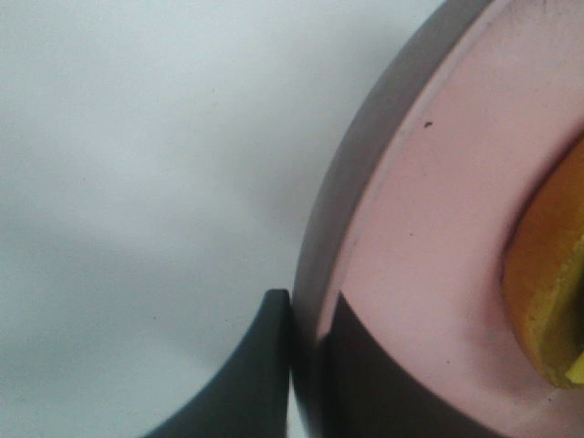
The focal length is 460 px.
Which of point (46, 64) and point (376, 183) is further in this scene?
point (46, 64)

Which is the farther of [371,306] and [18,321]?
[18,321]

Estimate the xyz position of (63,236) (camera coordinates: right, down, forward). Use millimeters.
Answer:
(-90, 13, 181)

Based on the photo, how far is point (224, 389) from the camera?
72 millimetres

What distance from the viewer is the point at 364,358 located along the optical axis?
0.085 m

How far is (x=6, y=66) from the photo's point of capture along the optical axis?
15.6 cm

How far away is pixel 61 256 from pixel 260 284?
9.1cm

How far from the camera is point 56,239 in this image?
0.591ft

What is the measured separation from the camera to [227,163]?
0.198m

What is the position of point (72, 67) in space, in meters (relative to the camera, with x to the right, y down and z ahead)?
(-0.079, -0.048, 0.165)

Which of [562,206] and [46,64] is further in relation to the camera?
[46,64]

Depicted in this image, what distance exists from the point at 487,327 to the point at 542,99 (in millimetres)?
74

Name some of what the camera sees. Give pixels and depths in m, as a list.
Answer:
- burger (547, 275): 0.133 m
- pink plate (411, 275): 0.130 m

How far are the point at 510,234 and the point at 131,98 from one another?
143mm

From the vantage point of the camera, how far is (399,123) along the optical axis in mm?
79

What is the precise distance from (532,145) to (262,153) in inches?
4.28

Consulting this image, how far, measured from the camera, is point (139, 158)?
0.185 metres

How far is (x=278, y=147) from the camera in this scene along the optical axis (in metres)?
0.205
